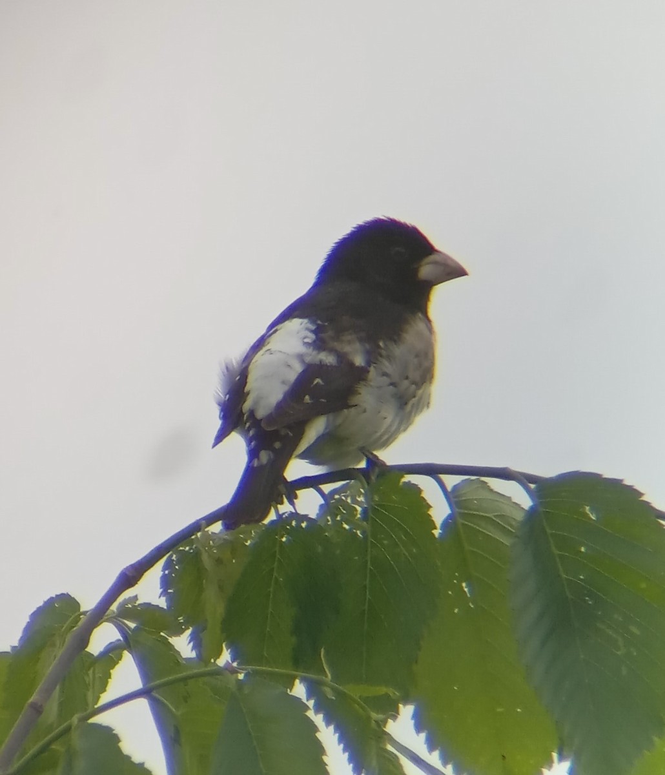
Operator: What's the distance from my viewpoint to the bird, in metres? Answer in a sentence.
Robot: The distance between the lens and the bird is 0.586m.
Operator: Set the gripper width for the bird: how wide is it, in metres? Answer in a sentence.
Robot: The bird is approximately 0.077m in width.
